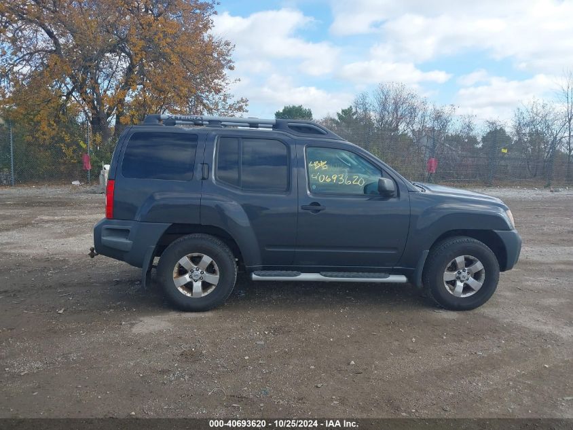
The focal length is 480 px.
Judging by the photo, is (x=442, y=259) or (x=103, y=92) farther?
(x=103, y=92)

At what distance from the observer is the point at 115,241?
520 cm

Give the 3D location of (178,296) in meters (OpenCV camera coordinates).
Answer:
(-1.16, 0.88, 5.21)

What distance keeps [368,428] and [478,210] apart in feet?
10.0

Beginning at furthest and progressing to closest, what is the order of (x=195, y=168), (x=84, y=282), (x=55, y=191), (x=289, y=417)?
(x=55, y=191)
(x=84, y=282)
(x=195, y=168)
(x=289, y=417)

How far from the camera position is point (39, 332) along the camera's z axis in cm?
470

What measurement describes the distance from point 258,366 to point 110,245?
7.36 ft

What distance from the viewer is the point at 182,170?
5.29 metres

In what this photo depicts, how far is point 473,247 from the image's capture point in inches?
210

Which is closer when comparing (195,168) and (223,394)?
(223,394)

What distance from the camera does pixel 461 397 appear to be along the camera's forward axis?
143 inches

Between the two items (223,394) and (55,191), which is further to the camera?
(55,191)

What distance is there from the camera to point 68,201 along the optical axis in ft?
50.4

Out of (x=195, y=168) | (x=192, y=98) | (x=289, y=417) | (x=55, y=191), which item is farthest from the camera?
(x=192, y=98)

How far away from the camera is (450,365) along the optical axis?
4155mm

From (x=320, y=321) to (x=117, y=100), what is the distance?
58.9ft

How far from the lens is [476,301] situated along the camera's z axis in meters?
5.41

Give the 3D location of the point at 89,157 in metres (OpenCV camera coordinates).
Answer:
(-8.00, -2.32, 19.60)

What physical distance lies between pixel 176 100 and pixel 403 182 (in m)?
17.3

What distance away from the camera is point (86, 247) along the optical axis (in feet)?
27.4

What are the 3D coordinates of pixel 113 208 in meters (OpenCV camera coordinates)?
(-1.87, -0.07, 5.19)

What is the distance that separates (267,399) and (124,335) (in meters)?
1.81

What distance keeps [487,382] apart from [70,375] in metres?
3.33
